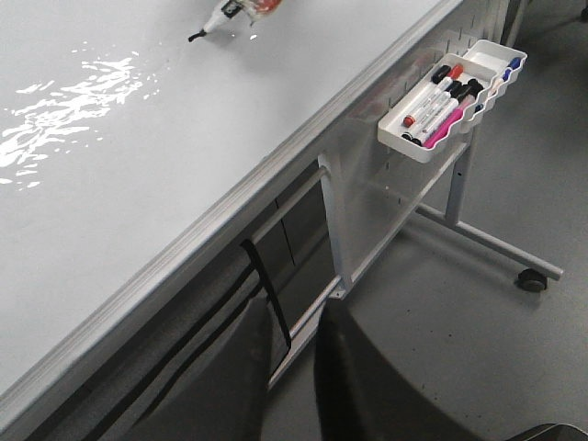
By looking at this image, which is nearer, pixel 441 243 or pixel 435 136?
pixel 435 136

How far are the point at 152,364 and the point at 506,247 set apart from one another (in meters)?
0.994

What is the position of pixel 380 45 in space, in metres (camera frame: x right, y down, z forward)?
(0.091, -0.165, 0.479)

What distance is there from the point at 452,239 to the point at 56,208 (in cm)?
117.0

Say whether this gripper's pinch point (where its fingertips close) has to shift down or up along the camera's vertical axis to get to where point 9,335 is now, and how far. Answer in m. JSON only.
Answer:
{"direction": "down", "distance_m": 0.055}

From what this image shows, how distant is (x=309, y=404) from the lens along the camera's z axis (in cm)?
106.7

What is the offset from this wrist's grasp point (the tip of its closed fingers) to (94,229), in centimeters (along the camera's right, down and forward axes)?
(-14.4, -1.4, 21.2)

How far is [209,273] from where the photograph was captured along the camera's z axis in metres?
0.462

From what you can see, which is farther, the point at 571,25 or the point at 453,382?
the point at 571,25

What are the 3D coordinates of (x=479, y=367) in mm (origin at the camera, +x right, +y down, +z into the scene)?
(433, 389, 1073)

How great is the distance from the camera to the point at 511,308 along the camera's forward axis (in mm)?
1154

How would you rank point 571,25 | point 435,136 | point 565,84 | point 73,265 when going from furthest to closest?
point 571,25 → point 565,84 → point 435,136 → point 73,265

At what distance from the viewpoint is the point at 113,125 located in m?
0.333

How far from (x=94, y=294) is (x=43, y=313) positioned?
0.033 metres

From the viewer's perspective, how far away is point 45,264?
311mm

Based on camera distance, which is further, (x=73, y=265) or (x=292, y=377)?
(x=292, y=377)

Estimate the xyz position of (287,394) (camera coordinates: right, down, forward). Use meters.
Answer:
(-0.018, 0.460, 1.089)

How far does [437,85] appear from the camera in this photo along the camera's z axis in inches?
26.41

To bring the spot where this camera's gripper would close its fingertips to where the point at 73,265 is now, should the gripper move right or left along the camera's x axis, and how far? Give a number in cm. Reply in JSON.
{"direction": "left", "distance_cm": 15.5}

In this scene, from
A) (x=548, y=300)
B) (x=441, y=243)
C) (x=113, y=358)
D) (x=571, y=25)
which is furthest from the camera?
(x=571, y=25)

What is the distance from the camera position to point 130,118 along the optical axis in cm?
34.0

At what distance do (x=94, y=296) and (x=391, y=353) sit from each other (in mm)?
932

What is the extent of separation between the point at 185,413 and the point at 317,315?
696 millimetres

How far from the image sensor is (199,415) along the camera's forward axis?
0.065 meters

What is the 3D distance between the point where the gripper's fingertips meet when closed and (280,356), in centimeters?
59.9

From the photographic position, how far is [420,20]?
51.2 centimetres

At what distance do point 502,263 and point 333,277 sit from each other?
686 millimetres
